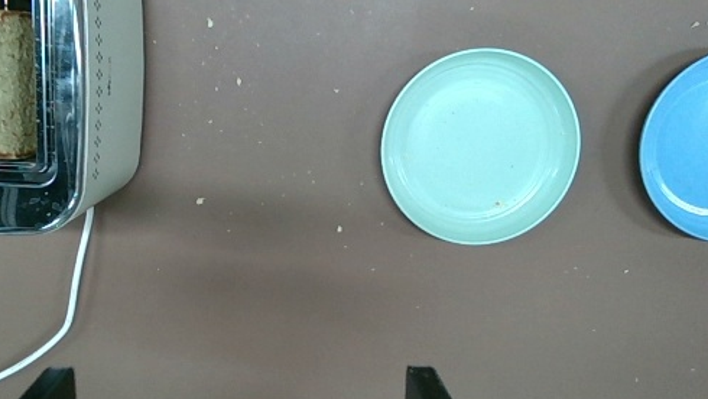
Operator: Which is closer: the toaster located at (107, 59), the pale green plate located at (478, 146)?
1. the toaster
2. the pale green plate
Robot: 1
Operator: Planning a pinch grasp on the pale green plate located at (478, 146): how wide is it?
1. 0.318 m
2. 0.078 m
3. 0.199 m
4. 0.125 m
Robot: 3
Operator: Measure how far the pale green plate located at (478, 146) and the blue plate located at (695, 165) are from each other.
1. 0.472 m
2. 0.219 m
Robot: 2
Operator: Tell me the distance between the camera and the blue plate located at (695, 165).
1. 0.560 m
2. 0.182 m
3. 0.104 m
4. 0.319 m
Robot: 1
